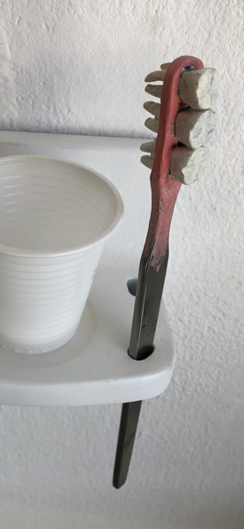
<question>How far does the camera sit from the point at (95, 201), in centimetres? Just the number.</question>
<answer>37.7</answer>
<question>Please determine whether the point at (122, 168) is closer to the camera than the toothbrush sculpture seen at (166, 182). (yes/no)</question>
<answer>no</answer>
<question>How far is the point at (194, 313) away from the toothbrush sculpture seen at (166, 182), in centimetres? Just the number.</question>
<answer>17.8</answer>
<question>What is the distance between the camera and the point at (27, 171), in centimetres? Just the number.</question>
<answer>38.5</answer>
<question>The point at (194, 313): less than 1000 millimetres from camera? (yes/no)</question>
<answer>yes</answer>
